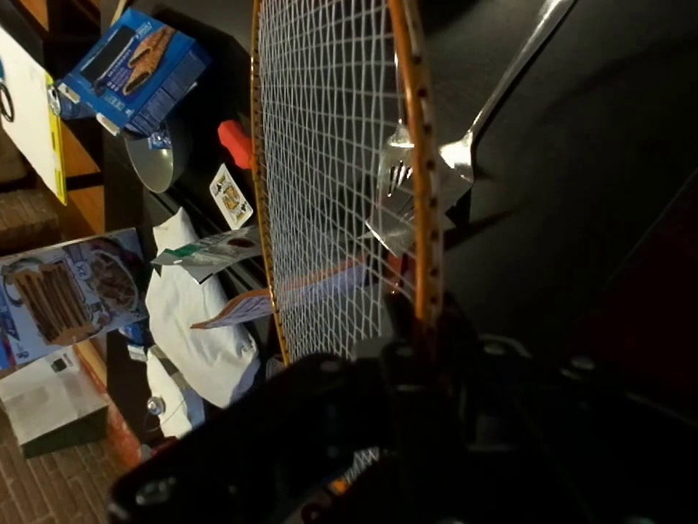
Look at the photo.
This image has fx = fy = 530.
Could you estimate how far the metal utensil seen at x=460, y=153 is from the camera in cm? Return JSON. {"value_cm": 51.2}
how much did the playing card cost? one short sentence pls I can't tell its price from a photo.
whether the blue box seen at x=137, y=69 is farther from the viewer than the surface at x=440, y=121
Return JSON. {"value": true}
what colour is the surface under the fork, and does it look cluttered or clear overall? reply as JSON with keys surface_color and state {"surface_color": "black", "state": "cluttered"}
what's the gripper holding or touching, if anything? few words Looks like an orange-framed racket
